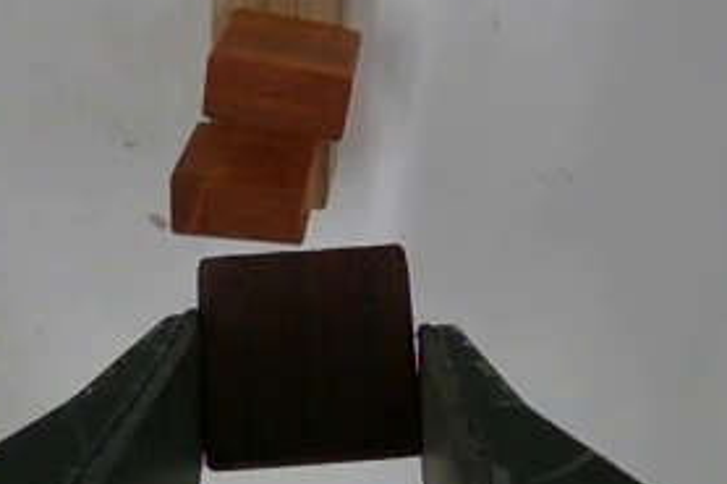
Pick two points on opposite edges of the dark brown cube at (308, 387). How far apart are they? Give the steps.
Physical size ≈ 3.0 cm
Edge pixels: (299, 254), (314, 461)
Size in pixels = √((314 − 299)² + (461 − 254)²) = 208 px
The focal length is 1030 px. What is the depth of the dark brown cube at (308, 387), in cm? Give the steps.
Distance = focal length × physical size / size in pixels = 1030 × 3.0 / 208 = 14.9 cm
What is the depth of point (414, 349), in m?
0.151
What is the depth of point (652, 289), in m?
0.294
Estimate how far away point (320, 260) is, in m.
0.151
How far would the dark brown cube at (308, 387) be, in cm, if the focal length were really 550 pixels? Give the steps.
Distance = focal length × physical size / size in pixels = 550 × 3.0 / 208 = 7.9 cm
